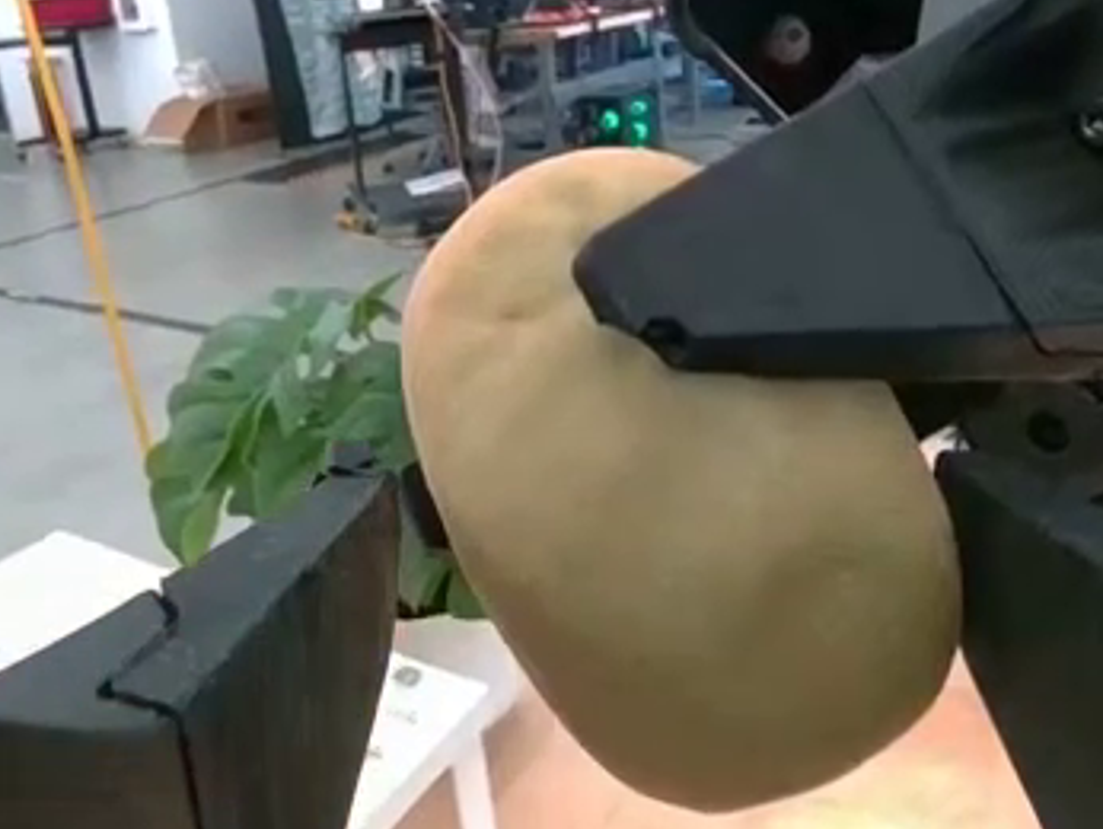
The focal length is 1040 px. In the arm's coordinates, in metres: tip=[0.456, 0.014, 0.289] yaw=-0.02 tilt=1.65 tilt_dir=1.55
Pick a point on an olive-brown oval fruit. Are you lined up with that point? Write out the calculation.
Olive-brown oval fruit: at (699, 527)
Where the gripper would land, going straight down: (658, 489)
Gap right in the picture ≈ 0.002 m
Gap up in the picture ≈ -0.021 m
Picture right, in the arm's axes = (cos(yaw), sin(yaw)) = (cos(-0.02), sin(-0.02)) = (1.000, -0.020)
Picture up, in the arm's axes = (-sin(yaw), cos(yaw)) = (0.020, 1.000)
Move = gap right × picture right + gap up × picture up = 0.002 × (1.000, -0.020) + (-0.021) × (0.020, 1.000) = (0.002, -0.021) m
Goal = tip + move = (0.456, 0.014) + (0.002, -0.021) = (0.458, -0.007) m
Length of the move = √(0.002² + (-0.021)²) = 0.021 m
Lined up (within 0.02 m)? 0.021 ≥ 0.02, so no
